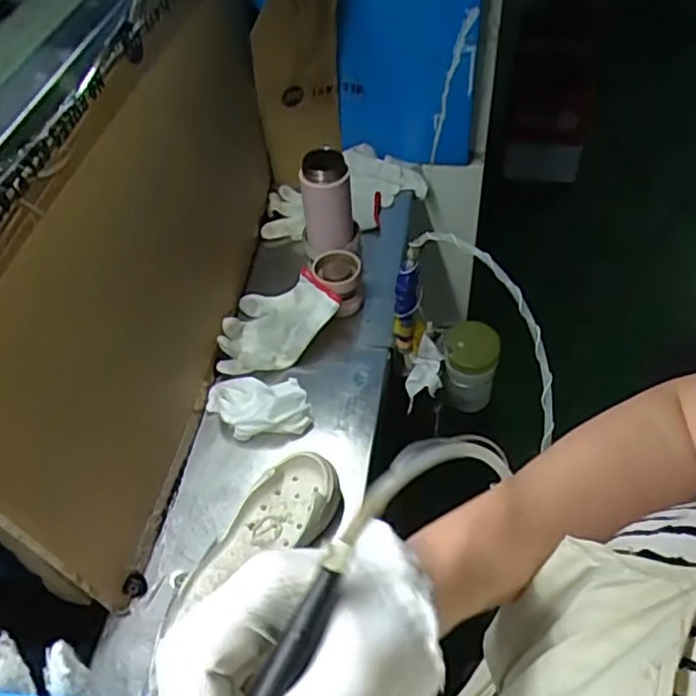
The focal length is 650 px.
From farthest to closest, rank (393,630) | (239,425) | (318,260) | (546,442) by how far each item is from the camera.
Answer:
(318,260) > (239,425) > (546,442) > (393,630)

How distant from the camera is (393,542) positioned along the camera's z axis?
27.4 centimetres

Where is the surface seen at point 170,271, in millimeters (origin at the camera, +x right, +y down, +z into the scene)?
(-229, -98, 836)

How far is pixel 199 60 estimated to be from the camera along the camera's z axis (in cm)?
78.7

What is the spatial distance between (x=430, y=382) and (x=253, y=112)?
0.481 meters

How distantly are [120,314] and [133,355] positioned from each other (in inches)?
2.13

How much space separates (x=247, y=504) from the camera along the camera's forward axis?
68.4 centimetres

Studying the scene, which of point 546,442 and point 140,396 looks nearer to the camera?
point 546,442

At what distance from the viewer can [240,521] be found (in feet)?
2.230

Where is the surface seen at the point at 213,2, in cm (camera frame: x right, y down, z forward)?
(-16.0, -41.1, 76.9)

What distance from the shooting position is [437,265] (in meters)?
1.071

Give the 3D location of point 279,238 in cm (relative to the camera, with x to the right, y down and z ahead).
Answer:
(-10.9, -17.4, 102.5)

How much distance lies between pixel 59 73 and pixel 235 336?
40.9 centimetres

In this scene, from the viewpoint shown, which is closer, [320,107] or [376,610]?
[376,610]

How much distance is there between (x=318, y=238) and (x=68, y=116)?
0.429 metres

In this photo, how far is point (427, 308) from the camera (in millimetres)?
1176

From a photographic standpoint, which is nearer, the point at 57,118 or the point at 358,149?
the point at 57,118

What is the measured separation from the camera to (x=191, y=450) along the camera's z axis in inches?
30.52

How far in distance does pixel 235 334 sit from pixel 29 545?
0.397 m

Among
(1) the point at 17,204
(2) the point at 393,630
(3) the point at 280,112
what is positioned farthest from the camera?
(3) the point at 280,112

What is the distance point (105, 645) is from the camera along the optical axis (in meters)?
0.638

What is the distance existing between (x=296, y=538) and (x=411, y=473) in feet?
1.435

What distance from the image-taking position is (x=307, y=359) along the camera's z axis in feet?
2.834
